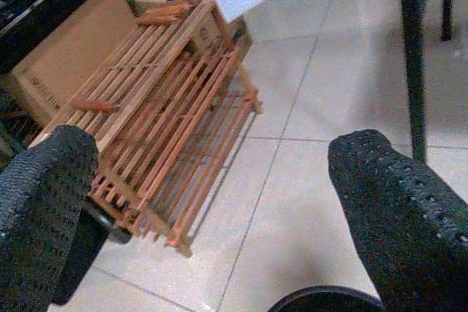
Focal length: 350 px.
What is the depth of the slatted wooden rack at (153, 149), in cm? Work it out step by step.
Physical size ~ 59.8 cm
Endpoints: (103, 208), (236, 54)
Apparent size = sqrt((236 - 103)**2 + (208 - 54)**2) = 203 px
Depth = focal length * physical size / apparent size = 350 * 59.8 / 203 = 103.1 cm
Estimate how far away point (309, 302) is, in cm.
54.8
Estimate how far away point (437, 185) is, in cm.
6.9
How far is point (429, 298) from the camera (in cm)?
6.4
